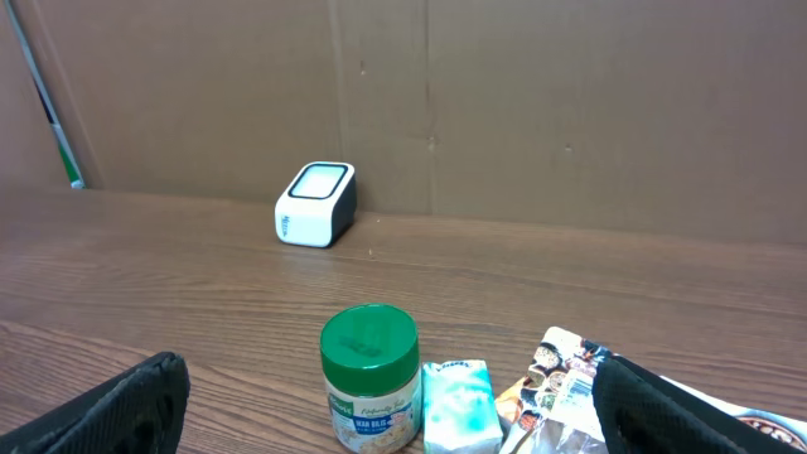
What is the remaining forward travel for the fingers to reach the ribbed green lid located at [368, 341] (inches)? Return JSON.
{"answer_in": 5.4}

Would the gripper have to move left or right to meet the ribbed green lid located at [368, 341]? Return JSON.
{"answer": "left"}

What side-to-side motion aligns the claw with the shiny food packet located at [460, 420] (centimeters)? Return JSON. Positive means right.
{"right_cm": 4.0}

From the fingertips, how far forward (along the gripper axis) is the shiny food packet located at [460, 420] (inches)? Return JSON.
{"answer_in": 4.8}

